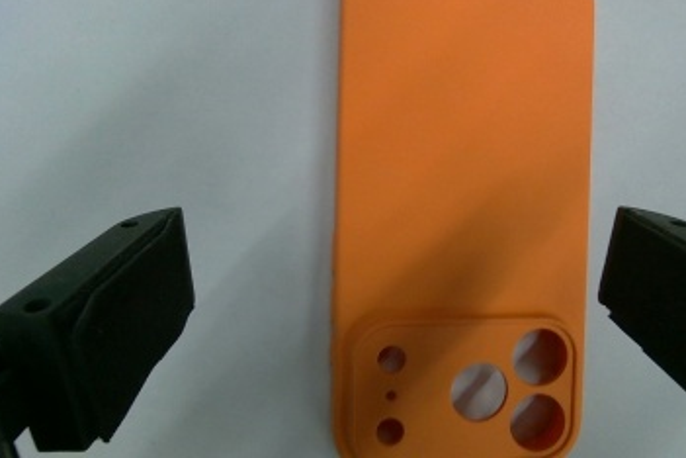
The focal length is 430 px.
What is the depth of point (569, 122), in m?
0.13
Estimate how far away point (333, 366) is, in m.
0.12
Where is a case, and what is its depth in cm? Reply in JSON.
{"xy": [464, 214], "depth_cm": 12.3}
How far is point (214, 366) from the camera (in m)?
0.13
